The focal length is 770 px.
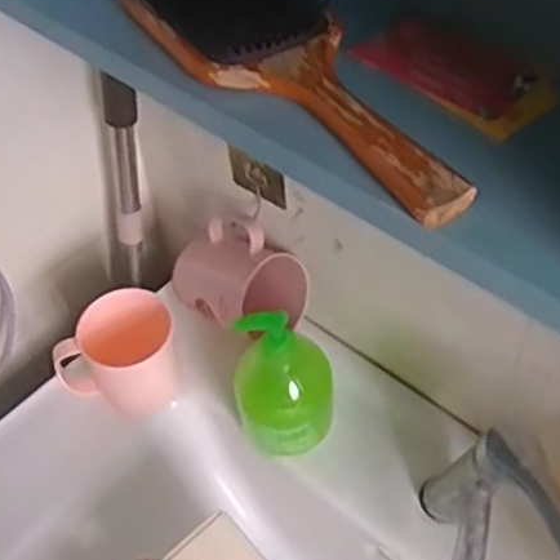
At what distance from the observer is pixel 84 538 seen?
2.369 feet

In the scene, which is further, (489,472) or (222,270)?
(222,270)

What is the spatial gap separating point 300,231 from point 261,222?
40 mm

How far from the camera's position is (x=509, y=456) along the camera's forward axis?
53.5cm

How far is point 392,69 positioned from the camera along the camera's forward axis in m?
0.388

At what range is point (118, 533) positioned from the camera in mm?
732

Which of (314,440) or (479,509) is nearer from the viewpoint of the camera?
(479,509)

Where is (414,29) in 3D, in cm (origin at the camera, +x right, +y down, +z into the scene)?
(7.4, -13.8, 41.2)

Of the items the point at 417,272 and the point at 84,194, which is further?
the point at 84,194

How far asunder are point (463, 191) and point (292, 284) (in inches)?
16.01

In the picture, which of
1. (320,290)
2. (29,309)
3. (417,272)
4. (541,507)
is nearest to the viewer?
(541,507)

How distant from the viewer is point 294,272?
2.332 feet

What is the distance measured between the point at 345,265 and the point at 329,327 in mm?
90

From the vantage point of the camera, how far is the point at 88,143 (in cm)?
73.3

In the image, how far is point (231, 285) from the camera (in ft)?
2.434

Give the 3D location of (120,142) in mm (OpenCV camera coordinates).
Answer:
(-144, -125, 706)

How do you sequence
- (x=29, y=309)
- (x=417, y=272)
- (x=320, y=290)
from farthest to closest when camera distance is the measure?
1. (x=29, y=309)
2. (x=320, y=290)
3. (x=417, y=272)

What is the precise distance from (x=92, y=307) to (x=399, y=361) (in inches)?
10.98

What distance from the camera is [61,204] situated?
76.6cm

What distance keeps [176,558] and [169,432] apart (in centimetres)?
17.4

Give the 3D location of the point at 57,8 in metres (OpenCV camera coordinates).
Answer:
(-0.148, -0.181, 0.516)

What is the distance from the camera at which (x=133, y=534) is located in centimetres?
73.3

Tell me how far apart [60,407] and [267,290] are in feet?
0.740
